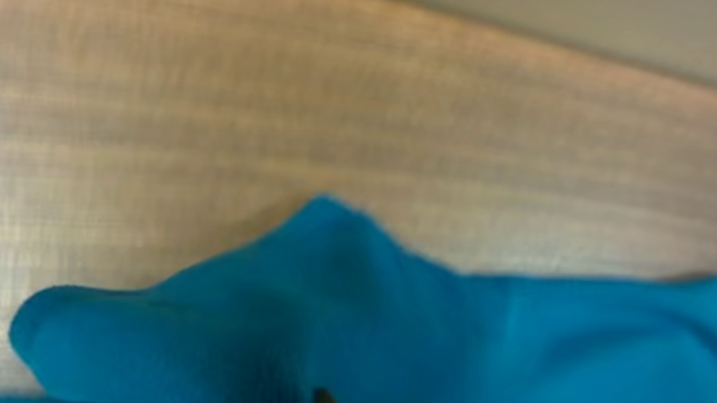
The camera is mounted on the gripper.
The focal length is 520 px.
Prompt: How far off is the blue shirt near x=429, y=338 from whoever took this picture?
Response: That's 23.9cm.

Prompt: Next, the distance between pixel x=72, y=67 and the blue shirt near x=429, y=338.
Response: I get 19.6cm.

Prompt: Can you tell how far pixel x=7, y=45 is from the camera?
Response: About 19.9cm.

